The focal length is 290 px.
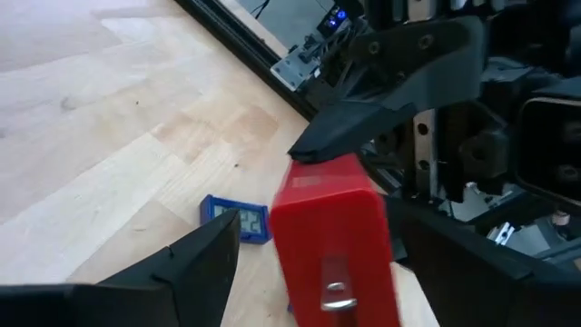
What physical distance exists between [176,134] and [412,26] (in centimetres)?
23.2

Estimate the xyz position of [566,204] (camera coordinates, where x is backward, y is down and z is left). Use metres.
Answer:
(-0.126, 0.017, -0.118)

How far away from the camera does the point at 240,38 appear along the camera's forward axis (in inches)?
17.61

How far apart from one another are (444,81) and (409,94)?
14 millimetres

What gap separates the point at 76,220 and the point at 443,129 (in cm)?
22.6

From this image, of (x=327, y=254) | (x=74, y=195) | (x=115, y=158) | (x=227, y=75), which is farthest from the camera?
(x=227, y=75)

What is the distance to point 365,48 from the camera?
13.8 cm

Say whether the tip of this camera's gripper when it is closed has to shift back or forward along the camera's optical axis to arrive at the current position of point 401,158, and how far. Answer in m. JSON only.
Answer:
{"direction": "forward", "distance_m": 0.058}

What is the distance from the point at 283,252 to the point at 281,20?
3213 mm

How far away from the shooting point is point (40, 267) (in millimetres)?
164

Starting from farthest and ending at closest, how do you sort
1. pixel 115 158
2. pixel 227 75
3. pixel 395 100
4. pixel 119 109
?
pixel 227 75
pixel 119 109
pixel 115 158
pixel 395 100

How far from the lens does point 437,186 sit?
15.8 centimetres

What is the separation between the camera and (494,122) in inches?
5.18

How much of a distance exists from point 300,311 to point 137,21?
38.6cm

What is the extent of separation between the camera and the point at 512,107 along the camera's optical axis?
0.426ft

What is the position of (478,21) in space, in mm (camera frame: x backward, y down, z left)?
(-104, -52, -67)

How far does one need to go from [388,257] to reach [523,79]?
117 millimetres

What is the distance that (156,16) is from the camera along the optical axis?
374 mm

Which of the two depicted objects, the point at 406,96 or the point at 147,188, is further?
the point at 147,188

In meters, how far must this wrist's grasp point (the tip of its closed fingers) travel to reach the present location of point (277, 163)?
0.250

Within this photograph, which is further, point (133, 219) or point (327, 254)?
point (133, 219)

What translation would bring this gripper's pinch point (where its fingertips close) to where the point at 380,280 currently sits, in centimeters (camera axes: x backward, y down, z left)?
(3.6, 1.0, -1.2)

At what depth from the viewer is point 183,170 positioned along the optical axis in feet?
0.869

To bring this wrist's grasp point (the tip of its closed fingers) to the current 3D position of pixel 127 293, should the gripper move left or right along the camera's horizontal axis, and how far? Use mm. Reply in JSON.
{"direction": "left", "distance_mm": 36}

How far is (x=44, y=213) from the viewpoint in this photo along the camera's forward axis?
180mm

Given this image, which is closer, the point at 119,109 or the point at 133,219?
the point at 133,219

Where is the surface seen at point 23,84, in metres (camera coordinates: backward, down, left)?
(-0.218, -0.061, 0.202)
